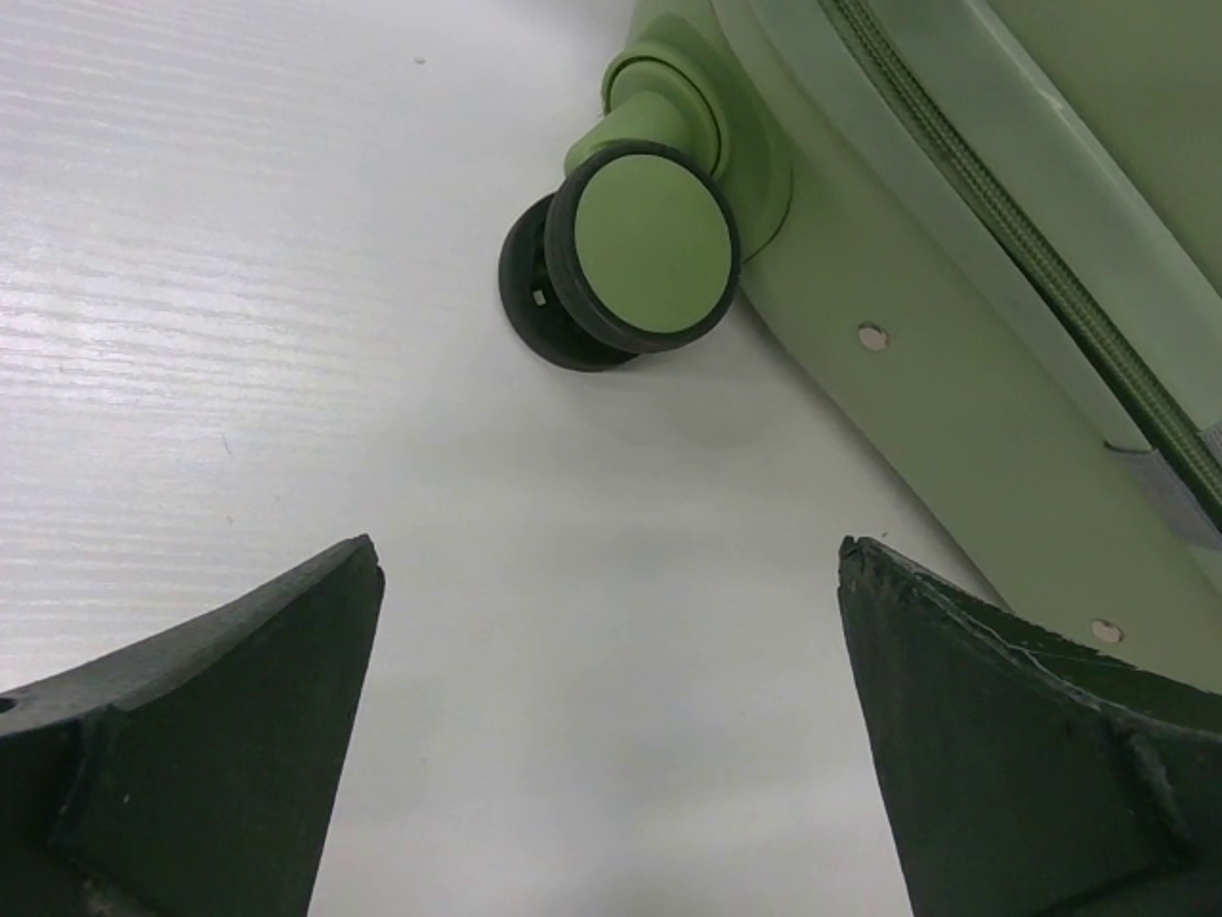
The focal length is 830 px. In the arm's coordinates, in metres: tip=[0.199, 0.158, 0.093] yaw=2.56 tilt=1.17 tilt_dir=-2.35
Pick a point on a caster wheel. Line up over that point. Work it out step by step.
Caster wheel: pixel (621, 256)
Going straight down, the gripper lands at: (473, 591)
Gap right in the picture ≈ 0.019 m
Gap up in the picture ≈ 0.080 m
Picture right, in the arm's axes = (cos(yaw), sin(yaw)) = (cos(2.56), sin(2.56)) = (-0.836, 0.549)
Picture up, in the arm's axes = (-sin(yaw), cos(yaw)) = (-0.549, -0.836)
Move = gap right · picture right + gap up · picture up = 0.019 · (-0.836, 0.549) + 0.080 · (-0.549, -0.836) = (-0.060, -0.056) m
New position = tip + move = (0.199, 0.158) + (-0.060, -0.056) = (0.139, 0.102) m
Length of the move = √((-0.060)² + (-0.056)²) = 0.082 m
Lined up before the move (within 0.02 m)? 0.082 ≥ 0.02, so no
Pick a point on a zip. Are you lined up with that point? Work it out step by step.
Zip: pixel (1161, 419)
Going straight down, the gripper lands at: (473, 591)
Gap right in the picture ≈ 0.117 m
Gap up in the picture ≈ 0.031 m
Picture right, in the arm's axes = (cos(yaw), sin(yaw)) = (cos(2.56), sin(2.56)) = (-0.836, 0.549)
Picture up, in the arm's axes = (-sin(yaw), cos(yaw)) = (-0.549, -0.836)
Move = gap right · picture right + gap up · picture up = 0.117 · (-0.836, 0.549) + 0.031 · (-0.549, -0.836) = (-0.115, 0.038) m
New position = tip + move = (0.199, 0.158) + (-0.115, 0.038) = (0.084, 0.196) m
Length of the move = √((-0.115)² + 0.038²) = 0.121 m
Lined up (within 0.02 m)? 0.121 ≥ 0.02, so no
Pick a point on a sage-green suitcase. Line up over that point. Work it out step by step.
Sage-green suitcase: pixel (1054, 211)
Going straight down, the gripper lands at: (473, 591)
Gap right in the picture ≈ 0.077 m
Gap up in the picture ≈ 0.066 m
Picture right, in the arm's axes = (cos(yaw), sin(yaw)) = (cos(2.56), sin(2.56)) = (-0.836, 0.549)
Picture up, in the arm's axes = (-sin(yaw), cos(yaw)) = (-0.549, -0.836)
Move = gap right · picture right + gap up · picture up = 0.077 · (-0.836, 0.549) + 0.066 · (-0.549, -0.836) = (-0.101, -0.013) m
New position = tip + move = (0.199, 0.158) + (-0.101, -0.013) = (0.098, 0.145) m
Length of the move = √((-0.101)² + (-0.013)²) = 0.102 m
Lined up before the move (within 0.02 m)? 0.102 ≥ 0.02, so no
